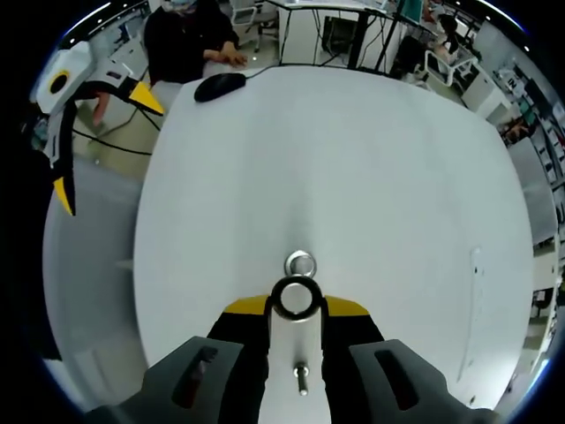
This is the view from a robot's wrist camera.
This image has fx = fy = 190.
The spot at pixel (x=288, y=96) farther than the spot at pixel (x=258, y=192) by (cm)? 5.4cm
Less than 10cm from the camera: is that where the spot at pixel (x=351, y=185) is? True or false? false
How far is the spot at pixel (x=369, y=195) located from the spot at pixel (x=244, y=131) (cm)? 21.1cm
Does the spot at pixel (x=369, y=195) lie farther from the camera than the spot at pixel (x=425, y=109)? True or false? false
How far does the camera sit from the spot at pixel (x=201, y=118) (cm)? 27.9cm
